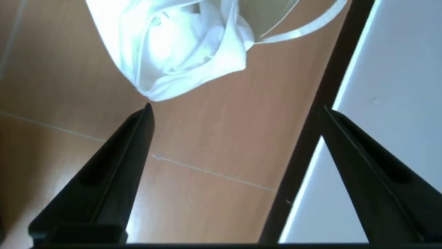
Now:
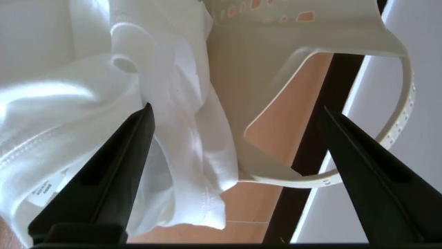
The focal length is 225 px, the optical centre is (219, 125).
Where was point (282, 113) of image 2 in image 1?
[291, 93]
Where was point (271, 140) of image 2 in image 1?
[281, 115]
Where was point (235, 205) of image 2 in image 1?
[248, 170]
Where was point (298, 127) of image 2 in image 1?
[304, 107]
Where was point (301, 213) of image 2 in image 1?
[306, 178]
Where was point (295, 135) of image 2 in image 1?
[303, 114]
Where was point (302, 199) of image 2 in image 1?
[307, 166]
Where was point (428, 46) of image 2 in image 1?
[407, 32]
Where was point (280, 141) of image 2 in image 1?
[289, 117]
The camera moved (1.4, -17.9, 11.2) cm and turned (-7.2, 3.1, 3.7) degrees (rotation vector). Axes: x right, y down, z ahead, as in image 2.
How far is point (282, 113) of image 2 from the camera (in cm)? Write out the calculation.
Same point in image 1: (291, 93)
Lens distortion: small
With the camera's turn undone = (291, 93) rotated by (7.2, -3.1, -3.7) degrees = (276, 60)
Disparity in y = 60 - 113 = -53 px
Pixels from centre = 60 - 125 = -65 px
Depth = (focal length × move down - pixels from centre × move ahead) / disparity = (225 × (-17.9) - (-65) × 11.2) / (-53) = (-4027.5 - (-728)) / (-53) = -3299.5 / (-53) = 62.3 cm
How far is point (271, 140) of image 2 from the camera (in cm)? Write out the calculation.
Same point in image 1: (281, 115)
Lens distortion: small
With the camera's turn undone = (281, 115) rotated by (7.2, -3.1, -3.7) degrees = (267, 83)
Disparity in y = 83 - 140 = -57 px
Pixels from centre = 83 - 125 = -42 px
Depth = (focal length × move down - pixels from centre × move ahead) / disparity = (225 × (-17.9) - (-42) × 11.2) / (-57) = (-4027.5 - (-470.4)) / (-57) = -3557.1 / (-57) = 62.4 cm
